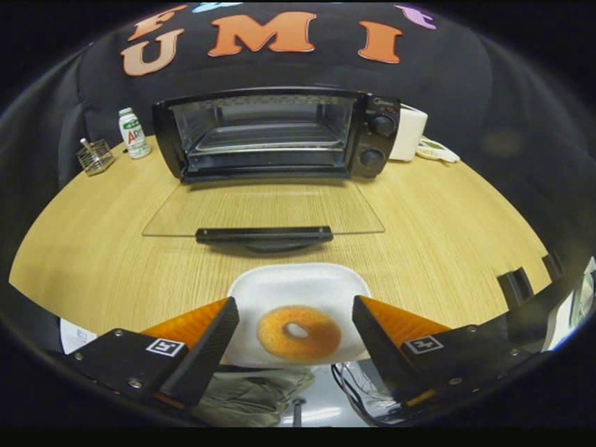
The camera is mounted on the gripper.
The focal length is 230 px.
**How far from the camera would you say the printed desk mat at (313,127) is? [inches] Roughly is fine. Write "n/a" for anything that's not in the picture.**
n/a

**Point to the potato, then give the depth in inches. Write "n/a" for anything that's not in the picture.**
n/a

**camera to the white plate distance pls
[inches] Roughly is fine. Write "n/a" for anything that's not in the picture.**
About 9 inches from the camera.

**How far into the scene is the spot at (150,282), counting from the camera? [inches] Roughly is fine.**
Looks like 8 inches.

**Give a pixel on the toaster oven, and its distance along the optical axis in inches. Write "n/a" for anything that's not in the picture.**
(275,135), 15 inches

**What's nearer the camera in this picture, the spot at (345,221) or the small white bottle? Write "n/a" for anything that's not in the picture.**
Should be the spot at (345,221).

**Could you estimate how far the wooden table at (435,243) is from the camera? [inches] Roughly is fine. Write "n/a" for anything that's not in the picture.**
Approximately 11 inches.

